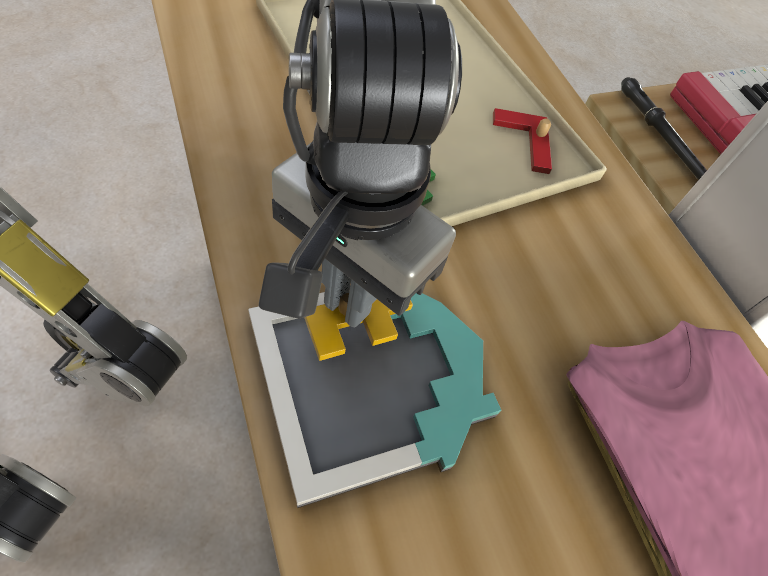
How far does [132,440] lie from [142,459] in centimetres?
4.8

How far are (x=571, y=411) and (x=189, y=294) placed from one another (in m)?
1.099

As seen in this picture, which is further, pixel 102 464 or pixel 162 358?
pixel 102 464

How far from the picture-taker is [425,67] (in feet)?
0.768

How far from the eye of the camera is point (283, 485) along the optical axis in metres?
0.418

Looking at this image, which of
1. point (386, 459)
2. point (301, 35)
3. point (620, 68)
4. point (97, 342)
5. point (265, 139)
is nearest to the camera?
point (301, 35)

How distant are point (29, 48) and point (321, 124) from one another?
1.980 meters

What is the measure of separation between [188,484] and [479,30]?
3.257ft

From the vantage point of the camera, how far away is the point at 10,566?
1023 millimetres

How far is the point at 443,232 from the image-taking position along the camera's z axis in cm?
32.9

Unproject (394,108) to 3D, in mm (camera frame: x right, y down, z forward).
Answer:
(5, -77, 240)

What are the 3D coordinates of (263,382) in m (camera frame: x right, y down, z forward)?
(-0.099, 0.078, 0.458)

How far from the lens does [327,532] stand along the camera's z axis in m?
0.404

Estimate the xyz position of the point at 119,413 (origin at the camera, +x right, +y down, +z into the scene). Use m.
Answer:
(-0.566, 0.269, 1.196)

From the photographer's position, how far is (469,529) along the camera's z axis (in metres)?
0.418

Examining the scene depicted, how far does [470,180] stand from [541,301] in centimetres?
15.8

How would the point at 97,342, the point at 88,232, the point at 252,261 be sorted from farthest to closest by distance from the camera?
the point at 88,232 → the point at 97,342 → the point at 252,261

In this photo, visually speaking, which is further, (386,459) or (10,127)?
(10,127)

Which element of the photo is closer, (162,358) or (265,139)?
(265,139)

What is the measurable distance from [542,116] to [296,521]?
1.722ft

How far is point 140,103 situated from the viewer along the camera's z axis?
1.698m

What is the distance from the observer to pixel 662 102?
1001 mm

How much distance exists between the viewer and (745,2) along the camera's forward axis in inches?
100.60
